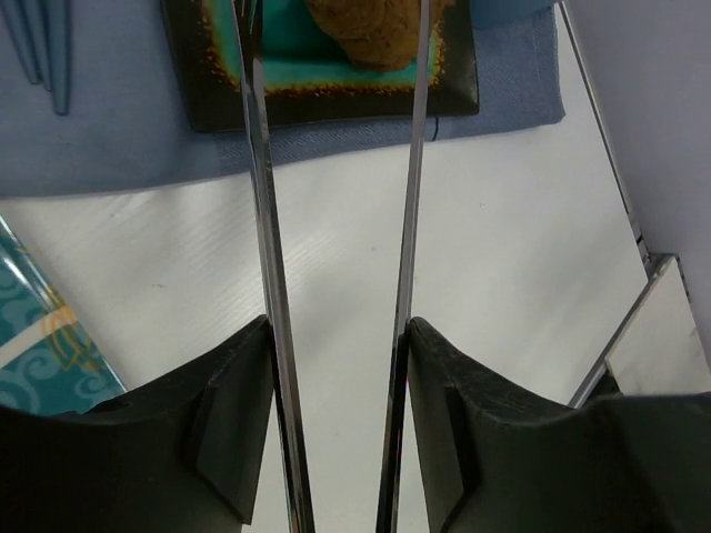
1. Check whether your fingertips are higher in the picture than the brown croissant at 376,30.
no
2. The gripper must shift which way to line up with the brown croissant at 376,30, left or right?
right
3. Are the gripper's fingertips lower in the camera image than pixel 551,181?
yes
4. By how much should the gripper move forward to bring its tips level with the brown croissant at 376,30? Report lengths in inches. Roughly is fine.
6 in
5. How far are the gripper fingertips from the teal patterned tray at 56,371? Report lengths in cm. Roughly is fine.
15 cm
